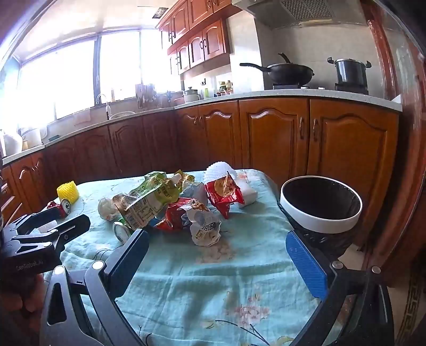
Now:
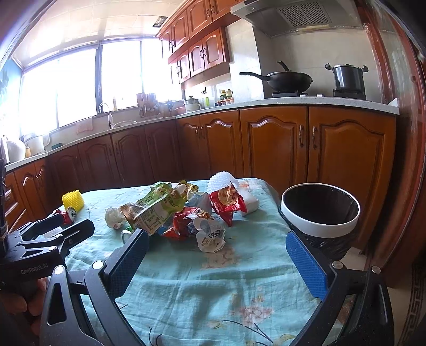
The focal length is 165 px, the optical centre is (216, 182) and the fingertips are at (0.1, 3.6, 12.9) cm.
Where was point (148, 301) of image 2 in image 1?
[139, 298]
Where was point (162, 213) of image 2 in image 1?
[155, 204]
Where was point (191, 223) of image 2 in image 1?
[184, 214]
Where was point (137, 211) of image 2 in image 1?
[129, 202]
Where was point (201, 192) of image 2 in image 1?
[197, 183]
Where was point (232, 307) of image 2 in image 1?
[226, 306]
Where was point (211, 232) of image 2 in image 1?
[206, 225]
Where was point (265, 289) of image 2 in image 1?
[263, 287]
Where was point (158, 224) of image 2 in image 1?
[151, 215]
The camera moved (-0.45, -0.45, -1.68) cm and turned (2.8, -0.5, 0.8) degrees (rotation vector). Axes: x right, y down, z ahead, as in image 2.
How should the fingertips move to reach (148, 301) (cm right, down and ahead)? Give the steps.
In image 1: (139, 298)
Lens distortion: too large to triangulate
Estimated depth ≈ 17.2 cm
Right of the camera ≈ -9.5 cm
Down from the camera ≈ 16.7 cm
Offset = (right, down, depth) − fingertips = (-9.5, 16.7, 17.2) − (0.1, 3.6, 12.9) = (-9.6, 13.1, 4.3) cm
Between the fingers? no
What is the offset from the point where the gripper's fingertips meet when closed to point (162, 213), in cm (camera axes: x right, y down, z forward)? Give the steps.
In image 1: (155, 204)
Lens distortion: small
Without the rotation = (155, 204) rotated by (-2.8, 0.5, -0.8) degrees = (157, 213)
Shift in x = 157 − 162 = -5 px, too small to triangulate
Estimated depth ≈ 31.4 cm
Right of the camera ≈ -10.9 cm
Down from the camera ≈ 6.1 cm
Offset = (right, down, depth) − fingertips = (-10.9, 6.1, 31.4) − (0.1, 3.6, 12.9) = (-11.0, 2.5, 18.5) cm
Between the fingers? no
